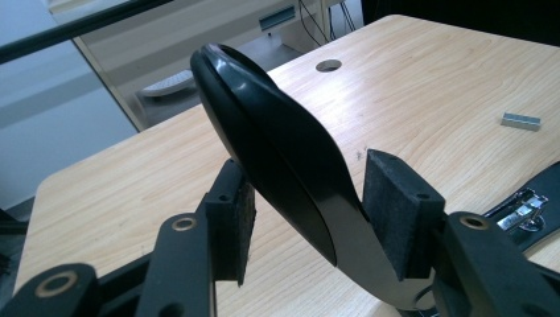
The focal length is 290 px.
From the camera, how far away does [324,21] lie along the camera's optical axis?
1.618m

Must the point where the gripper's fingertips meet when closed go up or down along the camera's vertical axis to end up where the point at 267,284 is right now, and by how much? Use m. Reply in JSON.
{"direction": "down", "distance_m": 0.113}

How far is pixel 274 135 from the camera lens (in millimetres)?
69

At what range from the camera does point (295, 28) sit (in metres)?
1.839

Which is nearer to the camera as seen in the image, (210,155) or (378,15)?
(210,155)

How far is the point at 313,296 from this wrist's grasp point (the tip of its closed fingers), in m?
0.182

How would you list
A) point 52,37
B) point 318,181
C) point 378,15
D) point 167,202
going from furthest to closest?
point 378,15, point 52,37, point 167,202, point 318,181

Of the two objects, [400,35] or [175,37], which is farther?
[175,37]

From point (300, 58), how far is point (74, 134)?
1173 mm

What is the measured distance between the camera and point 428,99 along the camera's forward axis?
408mm

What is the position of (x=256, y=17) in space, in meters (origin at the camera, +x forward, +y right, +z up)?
(1.468, -0.114, 0.719)

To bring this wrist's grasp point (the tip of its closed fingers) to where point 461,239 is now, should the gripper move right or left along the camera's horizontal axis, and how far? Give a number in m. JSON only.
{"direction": "right", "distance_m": 0.028}

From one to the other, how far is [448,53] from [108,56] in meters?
1.284

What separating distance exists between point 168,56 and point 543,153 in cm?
141.1

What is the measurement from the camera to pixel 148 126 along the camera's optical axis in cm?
166.2

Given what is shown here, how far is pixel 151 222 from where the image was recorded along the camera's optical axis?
35.8 centimetres

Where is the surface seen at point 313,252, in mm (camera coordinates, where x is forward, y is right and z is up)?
(281, 34, -94)

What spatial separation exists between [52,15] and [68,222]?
1.033 m

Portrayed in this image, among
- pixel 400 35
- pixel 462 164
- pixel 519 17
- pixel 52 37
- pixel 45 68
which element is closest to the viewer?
pixel 462 164

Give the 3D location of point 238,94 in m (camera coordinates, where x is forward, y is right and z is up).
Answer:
(0.067, -0.009, 0.015)

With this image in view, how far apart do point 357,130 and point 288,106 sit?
0.343 meters

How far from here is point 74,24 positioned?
858mm

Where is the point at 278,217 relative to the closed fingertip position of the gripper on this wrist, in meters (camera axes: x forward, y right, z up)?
(0.208, -0.012, -0.060)

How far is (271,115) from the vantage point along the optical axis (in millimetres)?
68

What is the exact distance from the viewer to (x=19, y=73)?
1.072 m

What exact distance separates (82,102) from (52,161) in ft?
1.046

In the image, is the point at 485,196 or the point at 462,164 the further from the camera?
the point at 462,164
